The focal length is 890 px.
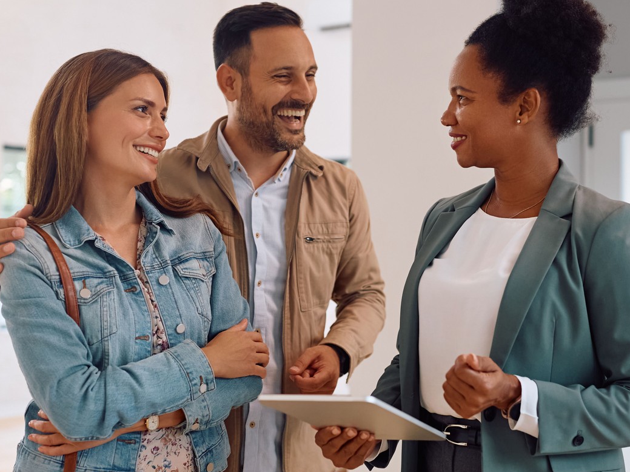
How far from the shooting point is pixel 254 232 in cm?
181

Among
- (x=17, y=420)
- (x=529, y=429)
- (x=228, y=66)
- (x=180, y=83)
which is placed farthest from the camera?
(x=180, y=83)

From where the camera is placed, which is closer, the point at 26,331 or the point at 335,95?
the point at 26,331

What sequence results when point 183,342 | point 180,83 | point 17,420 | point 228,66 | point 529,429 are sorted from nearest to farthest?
point 529,429, point 183,342, point 228,66, point 17,420, point 180,83

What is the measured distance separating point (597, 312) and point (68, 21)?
8.11 m

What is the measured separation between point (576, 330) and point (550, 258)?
114 mm

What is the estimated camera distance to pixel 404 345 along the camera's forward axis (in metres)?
1.47

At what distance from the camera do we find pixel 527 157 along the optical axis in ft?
4.65

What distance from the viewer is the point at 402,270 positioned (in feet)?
9.80

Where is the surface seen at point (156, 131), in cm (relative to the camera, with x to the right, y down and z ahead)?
(-27, -18, 153)

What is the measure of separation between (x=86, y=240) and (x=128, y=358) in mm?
202

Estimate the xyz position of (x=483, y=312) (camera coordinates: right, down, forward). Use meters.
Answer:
(0.26, 0.12, 1.35)

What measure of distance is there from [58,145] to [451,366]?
73 cm

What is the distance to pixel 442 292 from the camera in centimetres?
142

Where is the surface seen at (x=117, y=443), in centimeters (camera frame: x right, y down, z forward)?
(-31, 33, 141)

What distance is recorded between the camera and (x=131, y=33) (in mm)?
9157

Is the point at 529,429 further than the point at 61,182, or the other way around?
the point at 61,182

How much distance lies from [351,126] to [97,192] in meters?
1.55

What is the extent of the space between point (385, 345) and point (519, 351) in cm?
168

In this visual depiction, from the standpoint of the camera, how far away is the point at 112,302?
1.42 m

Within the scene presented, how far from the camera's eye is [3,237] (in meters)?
1.38

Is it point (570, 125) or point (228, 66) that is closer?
point (570, 125)

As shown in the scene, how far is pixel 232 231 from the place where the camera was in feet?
5.86
